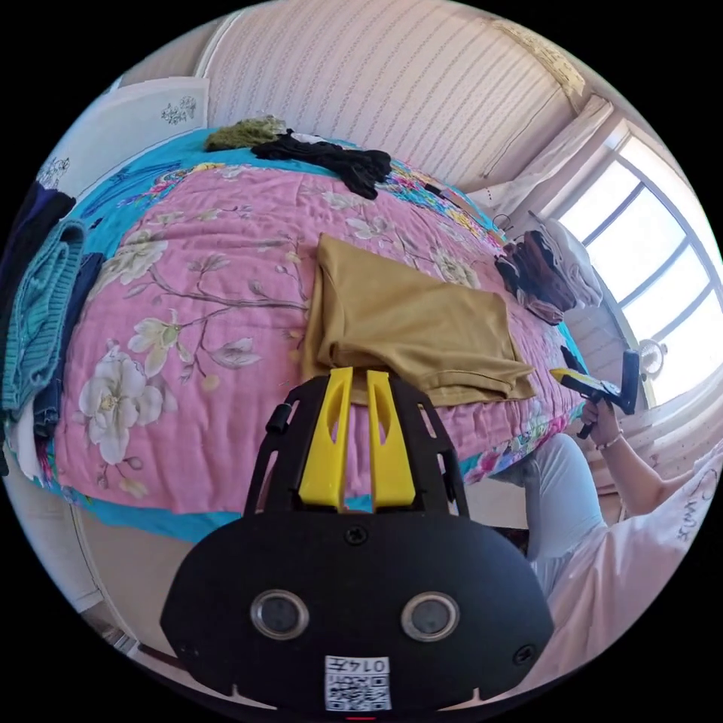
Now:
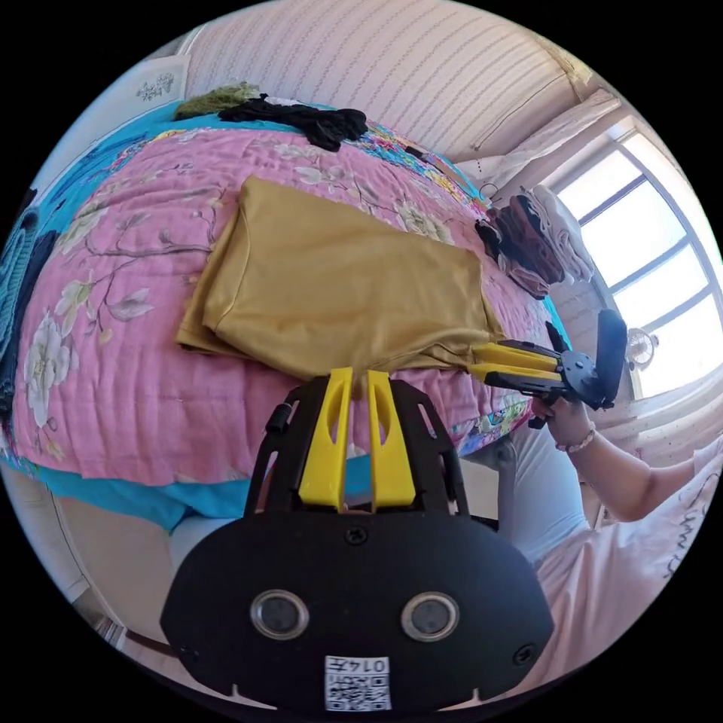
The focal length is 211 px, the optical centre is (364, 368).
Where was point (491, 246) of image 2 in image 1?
[510, 282]
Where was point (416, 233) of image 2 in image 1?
[451, 282]
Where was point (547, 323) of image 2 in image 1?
[562, 347]
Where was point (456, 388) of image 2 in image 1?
[495, 415]
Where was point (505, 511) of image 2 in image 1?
[533, 522]
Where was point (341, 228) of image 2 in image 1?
[400, 286]
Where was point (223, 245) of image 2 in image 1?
[319, 305]
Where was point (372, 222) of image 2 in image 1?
[420, 277]
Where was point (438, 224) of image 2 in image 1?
[466, 268]
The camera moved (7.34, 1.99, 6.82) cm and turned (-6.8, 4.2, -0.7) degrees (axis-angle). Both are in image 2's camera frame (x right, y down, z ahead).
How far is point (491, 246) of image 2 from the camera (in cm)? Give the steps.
Same point in image 1: (510, 282)
Lens distortion: too large to triangulate
Depth by eye ≈ 55.2 cm
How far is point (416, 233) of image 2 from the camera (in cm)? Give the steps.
Same point in image 1: (451, 282)
Lens distortion: too large to triangulate
Depth by eye ≈ 36.8 cm
